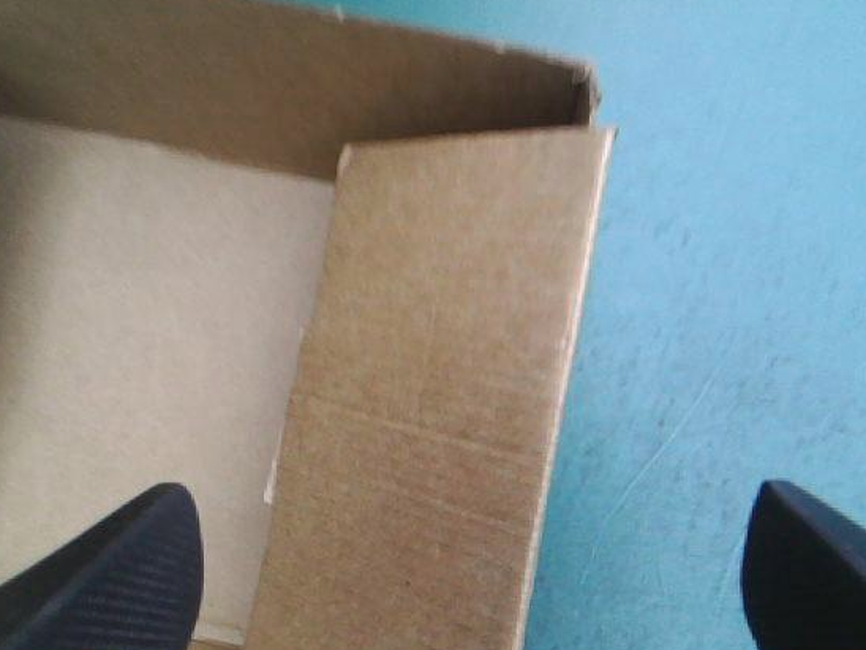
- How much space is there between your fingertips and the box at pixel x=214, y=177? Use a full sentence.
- The distance separating the box at pixel x=214, y=177 from the fingertips is 24.0 cm.
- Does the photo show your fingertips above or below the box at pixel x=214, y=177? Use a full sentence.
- The fingertips appear below the box at pixel x=214, y=177 in the photo.
